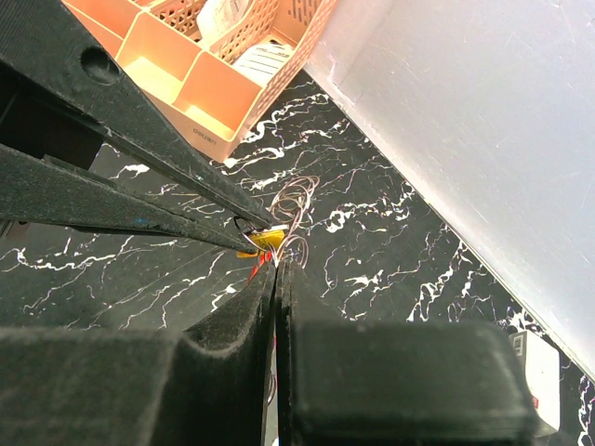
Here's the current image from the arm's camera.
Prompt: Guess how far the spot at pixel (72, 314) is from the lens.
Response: 0.316 m.

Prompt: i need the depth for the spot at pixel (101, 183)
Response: 0.106 m.

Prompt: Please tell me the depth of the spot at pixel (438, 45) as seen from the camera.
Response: 0.516 m.

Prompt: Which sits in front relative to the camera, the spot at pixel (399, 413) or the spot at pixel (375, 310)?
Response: The spot at pixel (399, 413).

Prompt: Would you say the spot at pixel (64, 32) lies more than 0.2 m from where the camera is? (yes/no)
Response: No.

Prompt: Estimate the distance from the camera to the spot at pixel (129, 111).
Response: 0.103 m.

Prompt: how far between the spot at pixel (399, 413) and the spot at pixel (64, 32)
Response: 0.106 m.

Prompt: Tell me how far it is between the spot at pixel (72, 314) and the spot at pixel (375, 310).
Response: 0.319 m.

